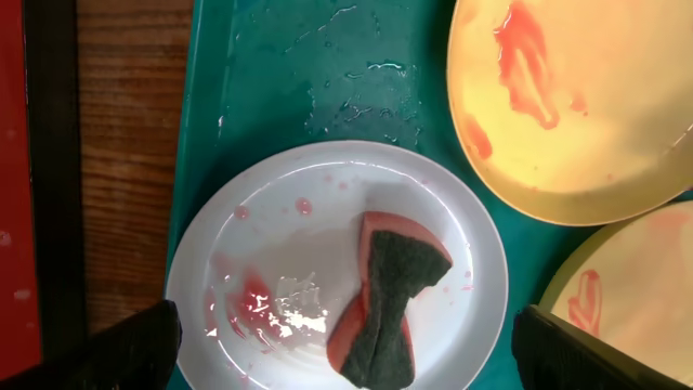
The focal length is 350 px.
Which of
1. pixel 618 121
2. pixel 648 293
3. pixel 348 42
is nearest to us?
pixel 348 42

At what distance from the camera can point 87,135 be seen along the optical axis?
6.81 inches

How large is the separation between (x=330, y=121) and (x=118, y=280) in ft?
0.477

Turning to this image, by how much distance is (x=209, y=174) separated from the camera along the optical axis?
0.182m

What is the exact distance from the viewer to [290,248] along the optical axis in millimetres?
198

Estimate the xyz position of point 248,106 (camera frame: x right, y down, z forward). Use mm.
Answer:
(-51, -45, 179)

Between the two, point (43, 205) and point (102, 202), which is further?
point (102, 202)

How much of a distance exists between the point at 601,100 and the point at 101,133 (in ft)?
0.898

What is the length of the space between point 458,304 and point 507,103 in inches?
4.87

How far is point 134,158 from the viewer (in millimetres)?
179

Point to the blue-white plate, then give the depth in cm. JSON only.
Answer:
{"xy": [271, 216], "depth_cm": 19.2}

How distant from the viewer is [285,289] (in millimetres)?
203

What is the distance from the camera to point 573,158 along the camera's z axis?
0.684ft

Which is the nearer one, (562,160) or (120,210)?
(120,210)

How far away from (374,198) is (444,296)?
7.8cm

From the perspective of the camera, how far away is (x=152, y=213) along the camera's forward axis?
186mm

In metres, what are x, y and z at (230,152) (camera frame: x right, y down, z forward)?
(-0.061, -0.023, 0.183)

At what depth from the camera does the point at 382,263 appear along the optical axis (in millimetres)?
178

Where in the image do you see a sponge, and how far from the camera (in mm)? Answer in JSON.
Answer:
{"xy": [390, 304], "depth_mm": 181}
